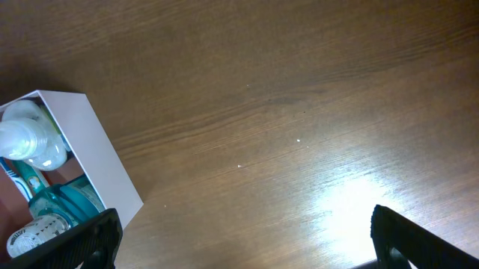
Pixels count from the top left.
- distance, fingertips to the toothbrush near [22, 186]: 40.0cm
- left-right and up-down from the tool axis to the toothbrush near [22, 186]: left 31.0cm, down 14.1cm
